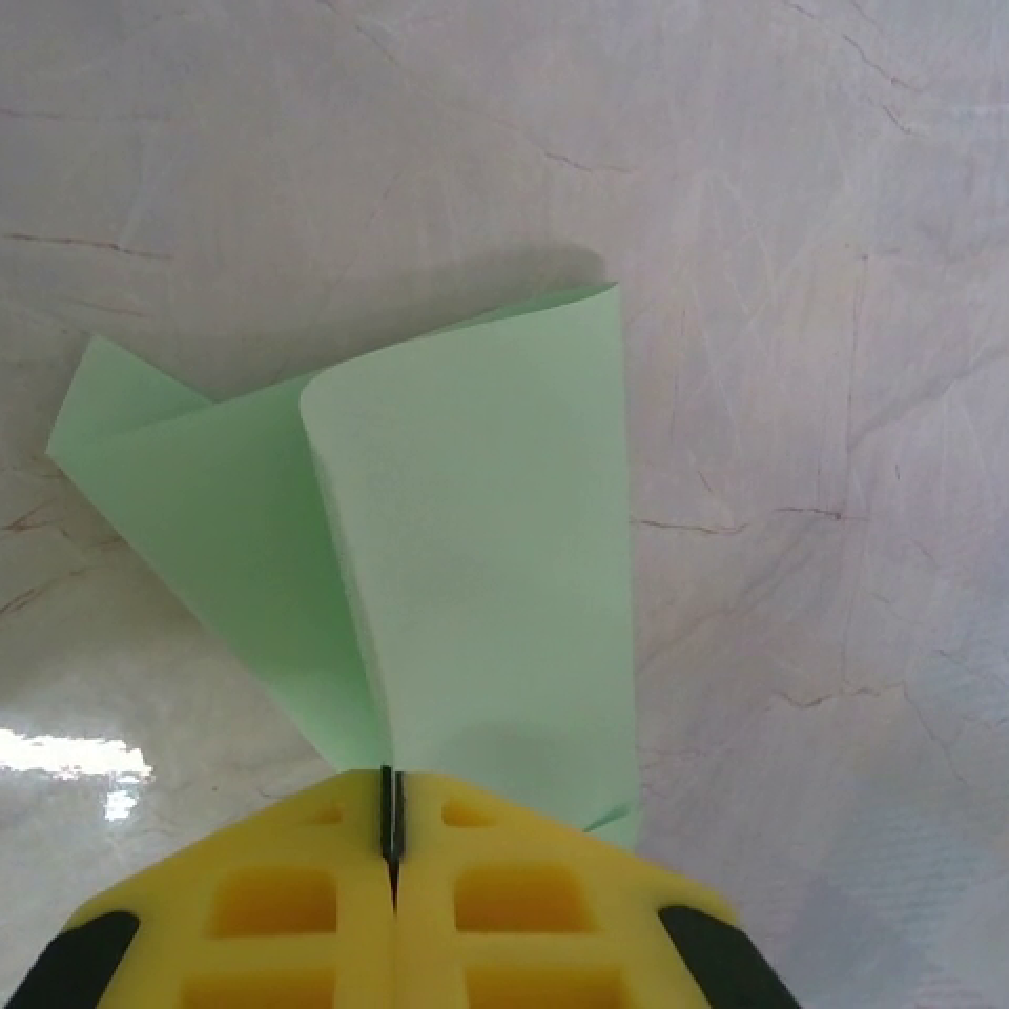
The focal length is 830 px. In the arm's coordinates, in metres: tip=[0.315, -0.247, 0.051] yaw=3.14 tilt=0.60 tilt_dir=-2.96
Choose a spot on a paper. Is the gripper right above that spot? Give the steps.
Paper: at (396, 524)
Where the gripper would land: (266, 690)
Offset right in the image ~ 0.020 m
Offset up in the image ~ 0.022 m
Image right, in the arm's axes = (cos(yaw), sin(yaw)) = (cos(3.14), sin(3.14)) = (-1.000, 0.002)
Image up, in the arm's axes = (-sin(yaw), cos(yaw)) = (-0.002, -1.000)
Move = offset right * image right + offset up * image up = 0.020 * (-1.000, 0.002) + 0.022 * (-0.002, -1.000) = (-0.020, -0.022) m
Goal = tip + move = (0.315, -0.247) + (-0.020, -0.022) = (0.295, -0.269) m
Distance to move = sqrt((-0.020)**2 + (-0.022)**2) = 0.030 m
Lined up (within 0.02 m)? 0.030 >= 0.02, so no
